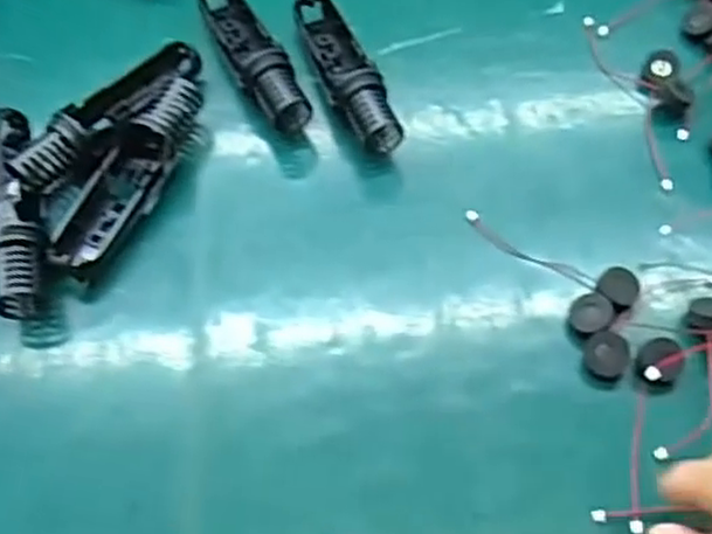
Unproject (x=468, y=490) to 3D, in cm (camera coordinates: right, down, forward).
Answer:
(5.0, 9.9, 35.6)

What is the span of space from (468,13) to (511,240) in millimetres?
165

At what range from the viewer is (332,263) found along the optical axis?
415 mm

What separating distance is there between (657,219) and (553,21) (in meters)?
0.152

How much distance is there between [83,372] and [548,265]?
0.234m

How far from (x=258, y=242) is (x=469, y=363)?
0.411 feet

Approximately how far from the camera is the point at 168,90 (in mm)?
437

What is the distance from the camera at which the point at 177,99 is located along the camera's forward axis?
437 millimetres

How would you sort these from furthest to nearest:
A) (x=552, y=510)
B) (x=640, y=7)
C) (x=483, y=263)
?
(x=640, y=7), (x=483, y=263), (x=552, y=510)

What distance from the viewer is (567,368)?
1.256ft

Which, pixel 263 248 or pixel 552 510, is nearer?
pixel 552 510

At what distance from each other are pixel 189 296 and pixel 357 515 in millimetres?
137

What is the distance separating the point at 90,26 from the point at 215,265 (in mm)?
195

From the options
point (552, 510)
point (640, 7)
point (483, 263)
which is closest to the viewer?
point (552, 510)

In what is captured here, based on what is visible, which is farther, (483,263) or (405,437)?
(483,263)

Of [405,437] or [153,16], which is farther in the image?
[153,16]

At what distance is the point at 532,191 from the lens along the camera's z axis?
1.435 ft

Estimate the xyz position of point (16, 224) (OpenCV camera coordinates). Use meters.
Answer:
(-0.162, -0.020, 0.395)

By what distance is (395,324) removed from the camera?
0.395 m

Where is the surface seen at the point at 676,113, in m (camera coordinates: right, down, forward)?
(0.182, -0.087, 0.458)

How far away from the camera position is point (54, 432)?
0.370m

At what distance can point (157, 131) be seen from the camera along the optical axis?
426 millimetres

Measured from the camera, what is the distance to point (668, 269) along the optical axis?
0.411 meters
